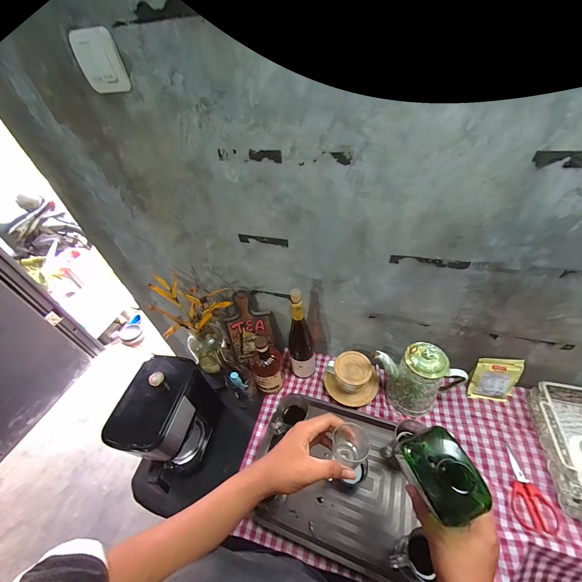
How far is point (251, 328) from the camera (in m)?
0.795
